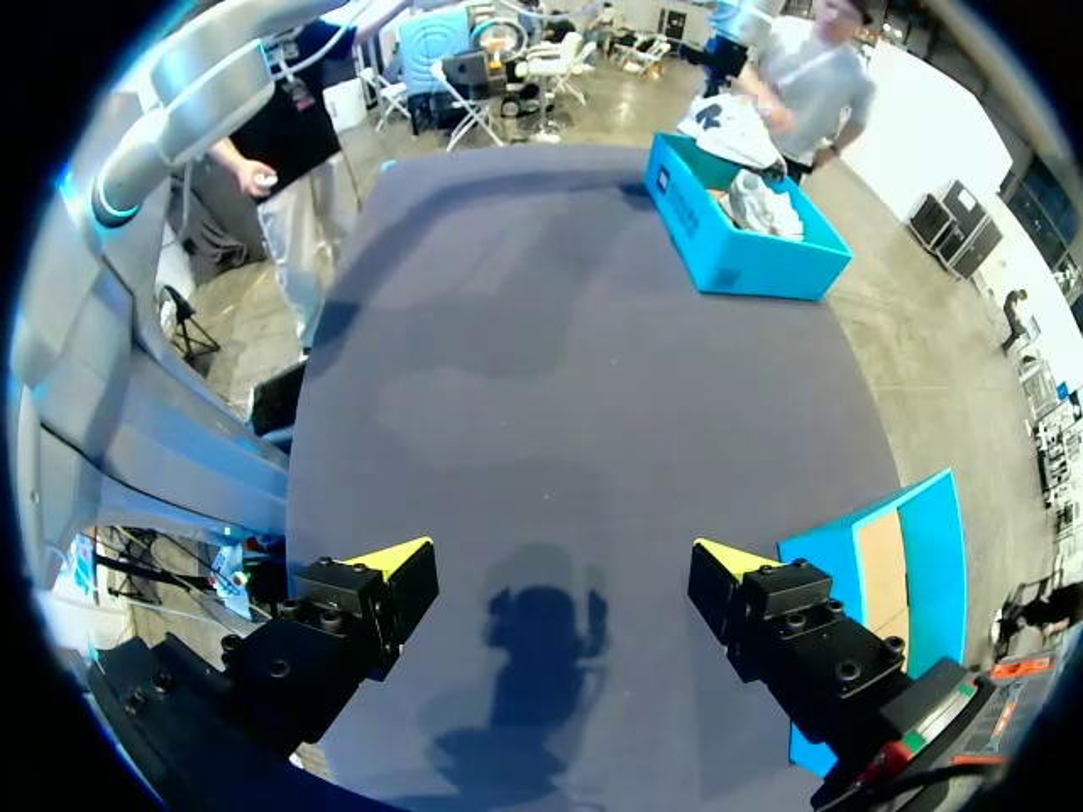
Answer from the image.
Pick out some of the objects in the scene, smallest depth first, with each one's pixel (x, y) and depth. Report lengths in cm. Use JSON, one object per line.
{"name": "blue box", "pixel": [721, 257], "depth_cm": 46.8}
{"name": "white cloth", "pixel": [305, 227], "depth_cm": 82.8}

